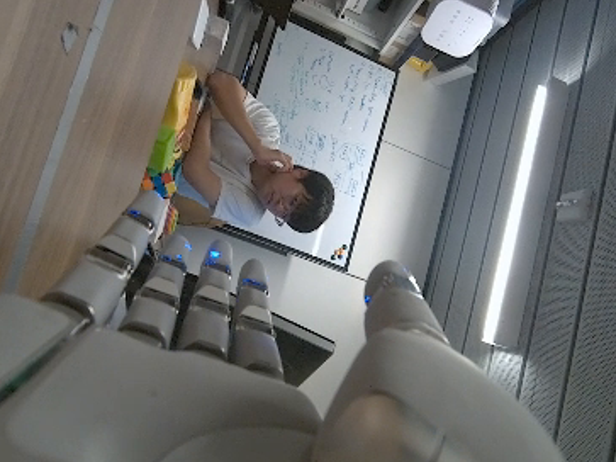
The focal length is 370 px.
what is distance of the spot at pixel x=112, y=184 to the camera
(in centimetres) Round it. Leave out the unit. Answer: 38
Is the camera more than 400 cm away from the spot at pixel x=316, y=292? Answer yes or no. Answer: no
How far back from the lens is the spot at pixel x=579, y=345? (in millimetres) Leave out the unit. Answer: 1503
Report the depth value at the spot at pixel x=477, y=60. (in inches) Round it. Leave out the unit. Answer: 111
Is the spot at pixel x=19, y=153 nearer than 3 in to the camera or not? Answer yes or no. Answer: no
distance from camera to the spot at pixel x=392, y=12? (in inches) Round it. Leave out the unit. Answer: 96
